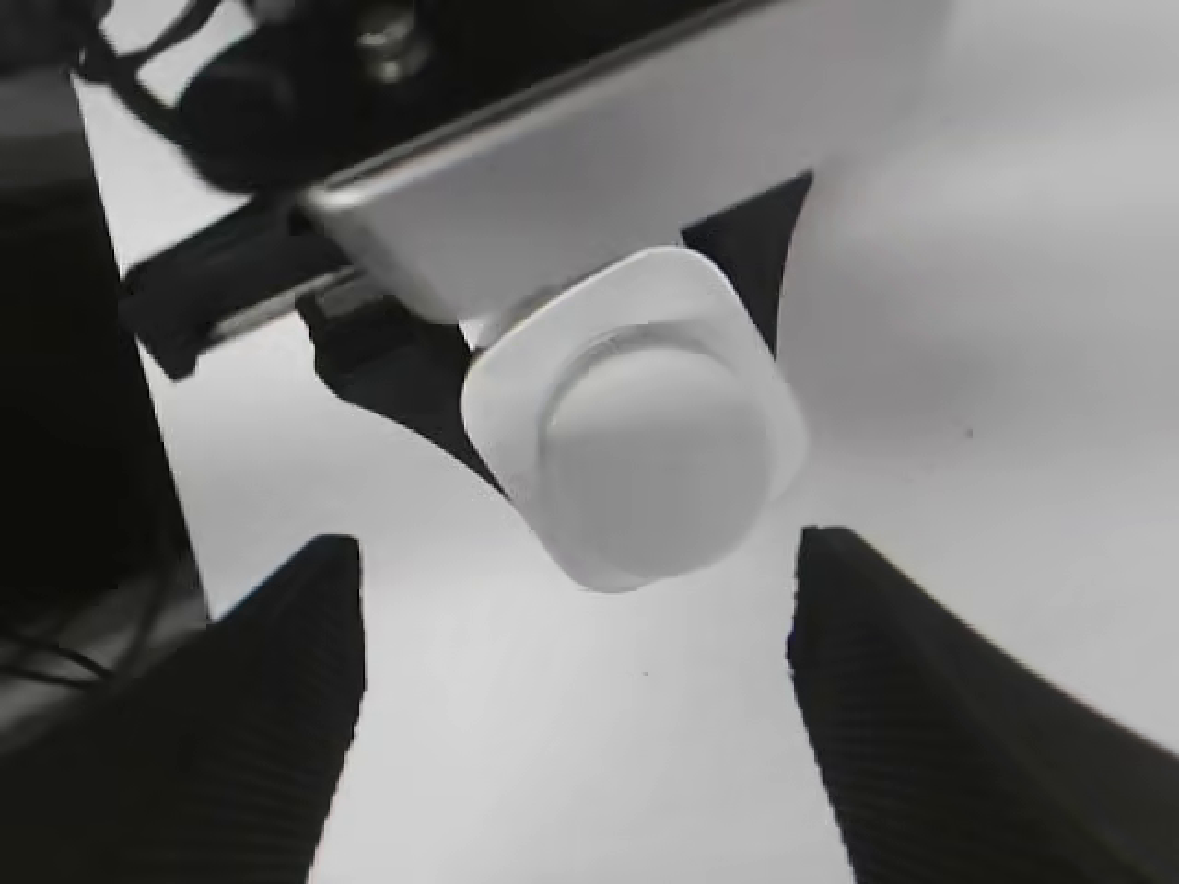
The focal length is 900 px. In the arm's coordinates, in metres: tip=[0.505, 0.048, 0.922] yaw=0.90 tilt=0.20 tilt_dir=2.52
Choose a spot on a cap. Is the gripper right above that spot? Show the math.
Cap: at (654, 453)
Going straight down, the gripper lands at: (583, 514)
Error right in the image ≈ 0.013 m
Error up in the image ≈ 0.010 m
Image right, in the arm's axes = (cos(yaw), sin(yaw)) = (cos(0.90), sin(0.90)) = (0.622, 0.783)
Image up, in the arm's axes = (-sin(yaw), cos(yaw)) = (-0.783, 0.622)
Move = error right × image right + error up × image up = 0.013 × (0.622, 0.783) + 0.010 × (-0.783, 0.622) = (0.000, 0.016) m
New position = tip + move = (0.505, 0.048) + (0.000, 0.016) = (0.505, 0.064) m
Distance to move = √(0.000² + 0.016²) = 0.016 m
Lined up (within 0.02 m)? 0.016 < 0.02, so yes
